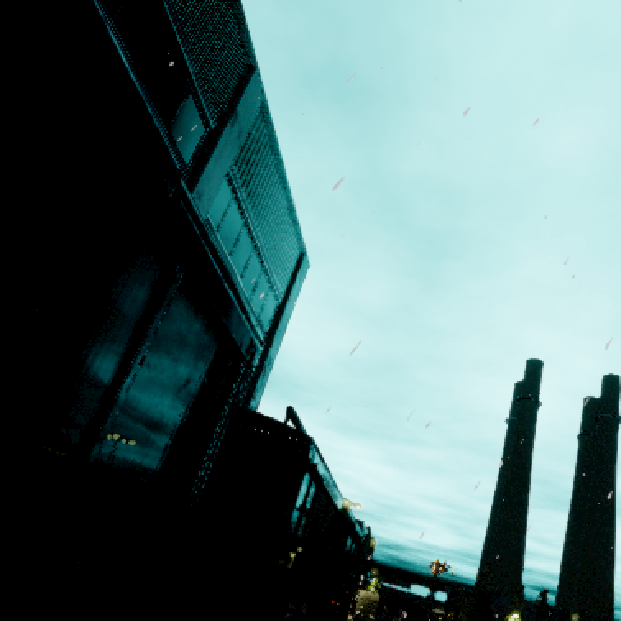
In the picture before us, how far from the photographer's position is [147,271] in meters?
3.01

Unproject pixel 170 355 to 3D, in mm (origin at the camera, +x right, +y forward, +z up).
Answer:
(-852, 3366, -301)

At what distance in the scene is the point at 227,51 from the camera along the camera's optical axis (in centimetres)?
1392

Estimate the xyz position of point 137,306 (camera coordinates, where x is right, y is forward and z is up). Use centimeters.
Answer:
(-91, 298, 0)

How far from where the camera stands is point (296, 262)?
70.5 feet

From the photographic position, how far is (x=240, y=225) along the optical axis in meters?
16.5

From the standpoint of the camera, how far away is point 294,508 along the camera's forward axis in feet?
22.4

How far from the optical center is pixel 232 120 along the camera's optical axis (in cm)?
1424

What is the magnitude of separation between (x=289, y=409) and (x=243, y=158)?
1010 centimetres

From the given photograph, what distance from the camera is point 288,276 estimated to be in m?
20.9

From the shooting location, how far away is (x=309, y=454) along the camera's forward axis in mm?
7031

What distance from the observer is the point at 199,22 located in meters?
12.6

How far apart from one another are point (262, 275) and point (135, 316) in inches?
620

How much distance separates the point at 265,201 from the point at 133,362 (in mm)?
15095

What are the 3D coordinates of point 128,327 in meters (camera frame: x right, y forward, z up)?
(-0.95, 2.93, -0.11)
